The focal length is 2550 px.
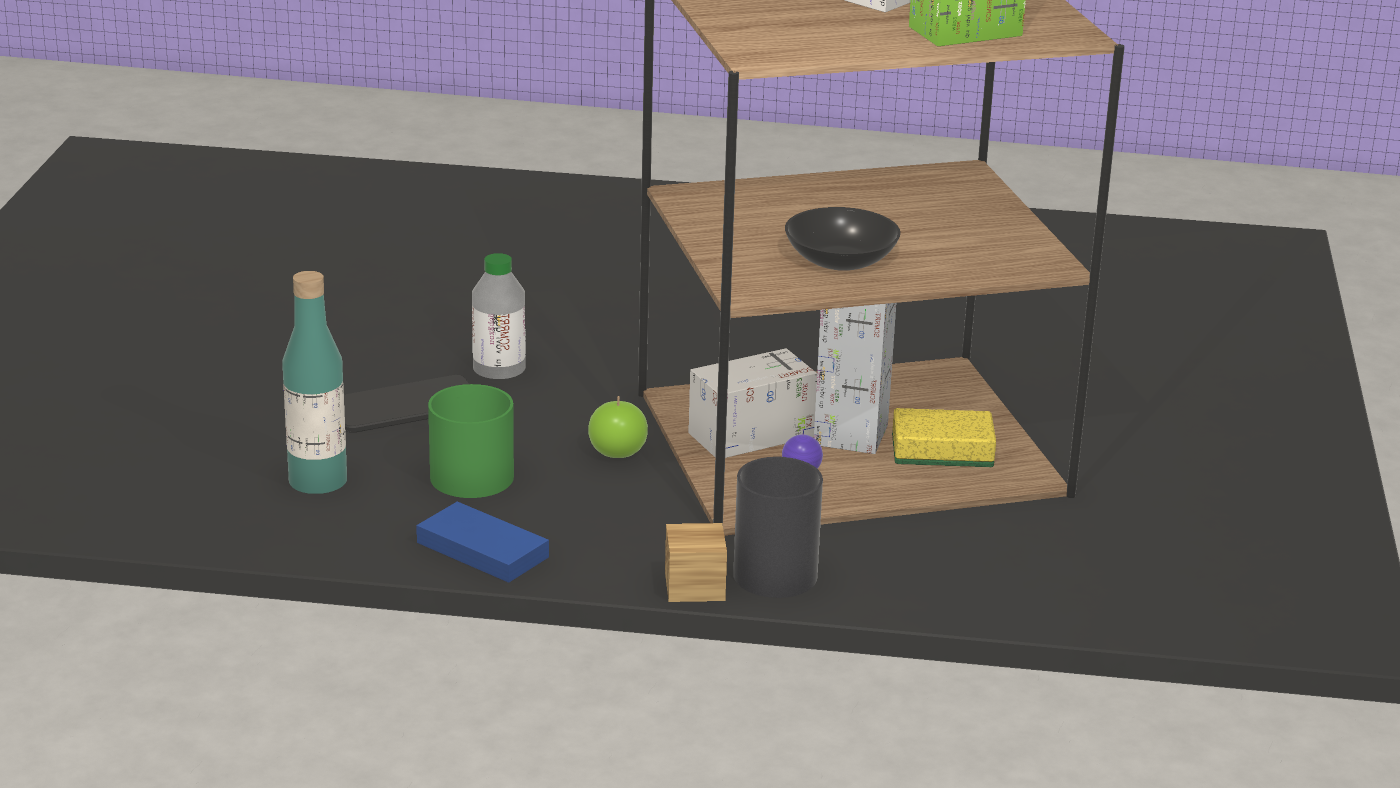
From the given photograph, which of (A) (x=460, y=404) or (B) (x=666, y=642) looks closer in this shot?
(A) (x=460, y=404)

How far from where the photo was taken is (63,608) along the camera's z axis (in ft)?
13.18

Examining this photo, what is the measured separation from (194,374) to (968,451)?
2.841 feet

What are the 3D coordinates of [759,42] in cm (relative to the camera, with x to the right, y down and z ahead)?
(5.6, -33.2, 241.0)

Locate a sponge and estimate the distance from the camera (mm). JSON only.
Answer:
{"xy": [943, 437], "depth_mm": 2679}

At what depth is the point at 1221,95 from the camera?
5.74 metres

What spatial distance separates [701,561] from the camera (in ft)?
7.99

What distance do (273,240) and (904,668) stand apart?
4.232 feet

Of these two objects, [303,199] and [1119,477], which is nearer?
[1119,477]

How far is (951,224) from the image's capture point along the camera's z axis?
8.689ft

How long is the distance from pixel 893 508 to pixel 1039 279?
0.918 feet

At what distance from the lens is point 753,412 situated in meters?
2.69

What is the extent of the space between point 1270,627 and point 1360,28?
346.1 cm

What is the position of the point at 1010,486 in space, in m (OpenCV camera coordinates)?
(0.323, 0.096, 2.656)

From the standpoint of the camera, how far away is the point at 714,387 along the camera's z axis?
266.7 centimetres

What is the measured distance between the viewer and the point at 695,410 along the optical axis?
2713 millimetres

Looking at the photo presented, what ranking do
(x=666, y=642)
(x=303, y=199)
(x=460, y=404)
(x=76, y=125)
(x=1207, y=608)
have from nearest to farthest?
(x=1207, y=608) → (x=460, y=404) → (x=303, y=199) → (x=666, y=642) → (x=76, y=125)

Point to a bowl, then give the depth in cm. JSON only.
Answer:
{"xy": [842, 237], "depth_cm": 259.2}

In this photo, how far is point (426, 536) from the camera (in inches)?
99.37
